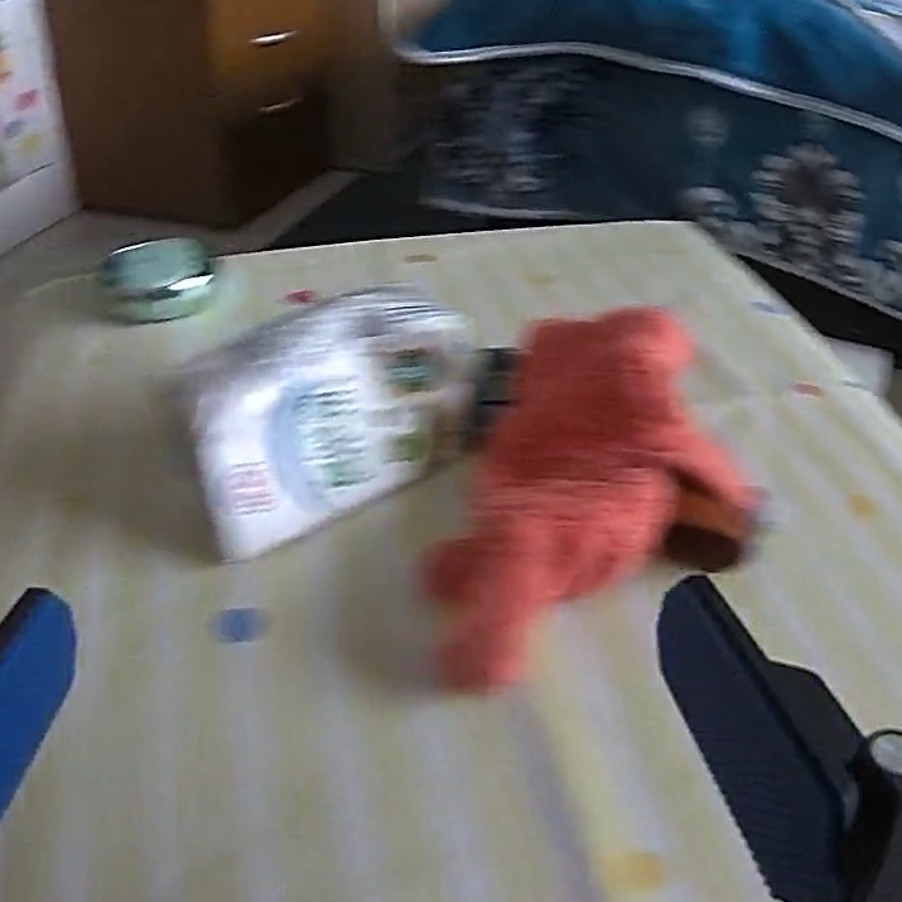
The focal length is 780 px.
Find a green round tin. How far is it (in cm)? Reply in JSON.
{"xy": [159, 279], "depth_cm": 41.2}
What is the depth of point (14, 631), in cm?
9.5
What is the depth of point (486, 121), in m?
0.65
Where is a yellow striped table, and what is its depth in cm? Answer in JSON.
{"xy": [341, 826], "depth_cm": 19.2}
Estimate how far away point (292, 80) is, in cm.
150.1
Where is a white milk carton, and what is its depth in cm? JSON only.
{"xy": [329, 421], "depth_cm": 27.5}
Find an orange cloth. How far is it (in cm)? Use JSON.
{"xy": [574, 480], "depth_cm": 26.2}
